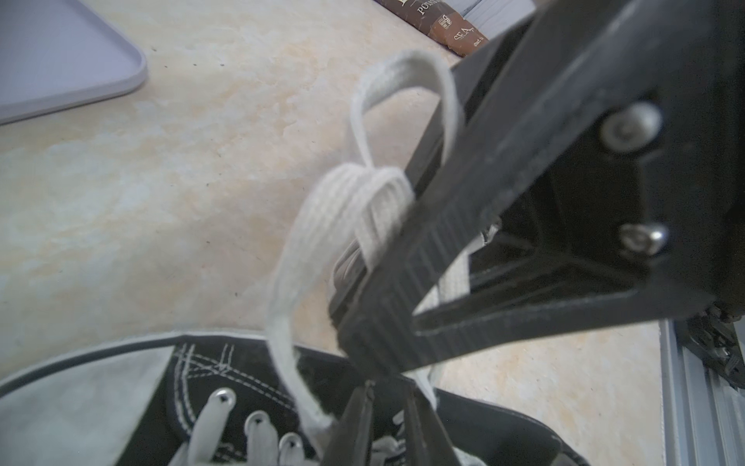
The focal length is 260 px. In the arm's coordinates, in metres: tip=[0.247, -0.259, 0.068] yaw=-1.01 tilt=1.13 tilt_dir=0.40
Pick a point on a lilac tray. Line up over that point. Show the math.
Lilac tray: at (71, 62)
Going straight down, the gripper lands at: (381, 394)
Gap right in the picture ≈ -0.220 m
Gap up in the picture ≈ 0.195 m
Picture right, in the arm's axes = (cos(yaw), sin(yaw)) = (cos(-1.01), sin(-1.01)) = (0.532, -0.847)
Picture up, in the arm's axes = (-sin(yaw), cos(yaw)) = (0.847, 0.532)
Move = gap right * picture right + gap up * picture up = -0.220 * (0.532, -0.847) + 0.195 * (0.847, 0.532) = (0.048, 0.290) m
Target = tip + move = (0.247, -0.259) + (0.048, 0.290) = (0.295, 0.031) m
Length of the move = sqrt(0.048^2 + 0.290^2) = 0.294 m
Lined up to begin with (within 0.02 m)? 0.294 >= 0.02, so no
